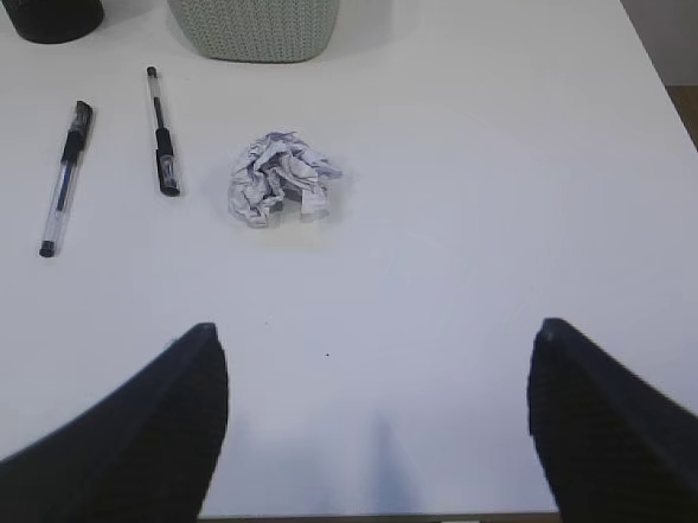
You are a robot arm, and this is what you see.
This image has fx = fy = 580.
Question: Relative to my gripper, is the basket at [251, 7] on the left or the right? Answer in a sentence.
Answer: From the hand's current position, the basket at [251, 7] is to the left.

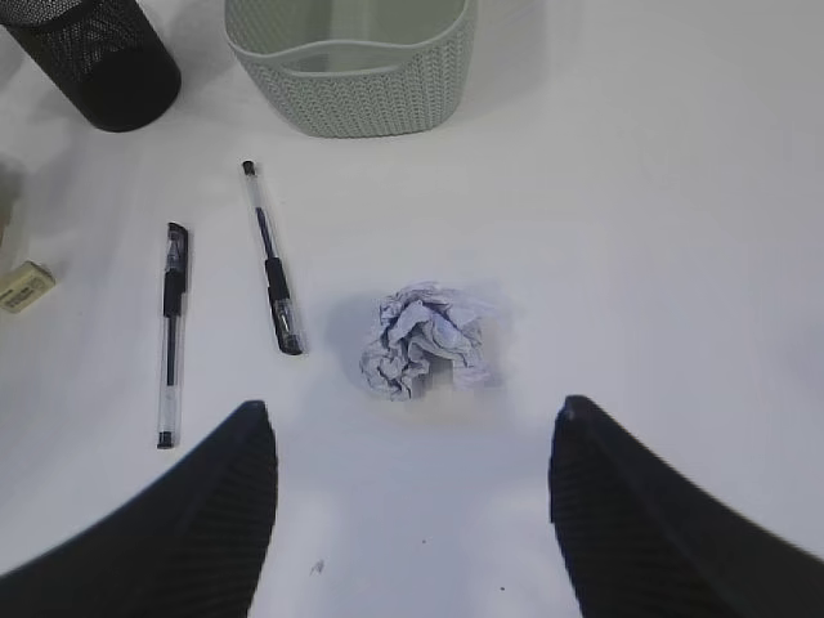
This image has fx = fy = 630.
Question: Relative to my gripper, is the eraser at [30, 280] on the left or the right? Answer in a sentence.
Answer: From the hand's current position, the eraser at [30, 280] is to the left.

